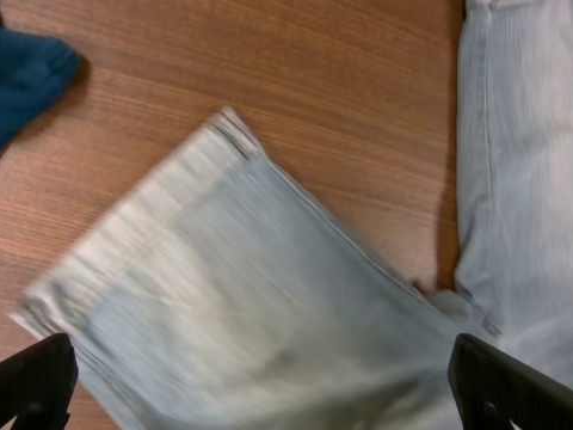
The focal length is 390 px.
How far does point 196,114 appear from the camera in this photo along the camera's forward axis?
0.265 m

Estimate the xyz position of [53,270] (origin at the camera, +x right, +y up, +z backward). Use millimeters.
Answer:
(-154, -37, -247)

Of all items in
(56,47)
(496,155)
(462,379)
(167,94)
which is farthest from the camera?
(496,155)

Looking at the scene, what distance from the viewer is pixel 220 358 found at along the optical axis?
29.1 cm

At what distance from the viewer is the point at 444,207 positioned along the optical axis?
33.9 centimetres

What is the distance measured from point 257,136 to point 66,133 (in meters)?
0.126

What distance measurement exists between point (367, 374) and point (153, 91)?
28.1cm

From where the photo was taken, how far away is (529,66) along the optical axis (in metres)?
0.350

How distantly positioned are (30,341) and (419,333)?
11.86 inches

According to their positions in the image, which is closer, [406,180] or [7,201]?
[7,201]

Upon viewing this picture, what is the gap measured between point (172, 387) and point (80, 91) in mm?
217

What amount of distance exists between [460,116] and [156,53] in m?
0.247

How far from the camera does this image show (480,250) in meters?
0.357

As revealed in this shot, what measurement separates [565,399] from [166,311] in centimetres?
25.0

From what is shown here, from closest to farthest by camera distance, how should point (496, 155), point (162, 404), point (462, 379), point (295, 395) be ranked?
1. point (462, 379)
2. point (162, 404)
3. point (295, 395)
4. point (496, 155)

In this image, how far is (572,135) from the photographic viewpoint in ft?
1.233

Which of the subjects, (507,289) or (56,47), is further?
(507,289)

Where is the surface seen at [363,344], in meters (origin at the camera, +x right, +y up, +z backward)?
(0.064, -0.108, -0.327)

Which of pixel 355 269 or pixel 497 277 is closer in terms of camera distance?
pixel 355 269

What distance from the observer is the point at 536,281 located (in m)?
0.384

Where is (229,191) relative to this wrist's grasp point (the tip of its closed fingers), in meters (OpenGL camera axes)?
(-0.035, 0.051, -0.183)

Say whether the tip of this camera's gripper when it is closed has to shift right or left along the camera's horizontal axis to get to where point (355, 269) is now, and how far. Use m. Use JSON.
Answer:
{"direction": "right", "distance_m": 0.061}

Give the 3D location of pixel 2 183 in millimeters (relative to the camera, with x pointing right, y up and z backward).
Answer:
(-178, 20, -232)

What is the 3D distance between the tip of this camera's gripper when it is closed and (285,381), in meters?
0.238

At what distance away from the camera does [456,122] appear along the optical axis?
1.092 ft

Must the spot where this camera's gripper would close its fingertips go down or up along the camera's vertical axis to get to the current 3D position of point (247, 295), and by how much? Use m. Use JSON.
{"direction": "down", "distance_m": 0.027}

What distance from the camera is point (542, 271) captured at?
0.385 metres
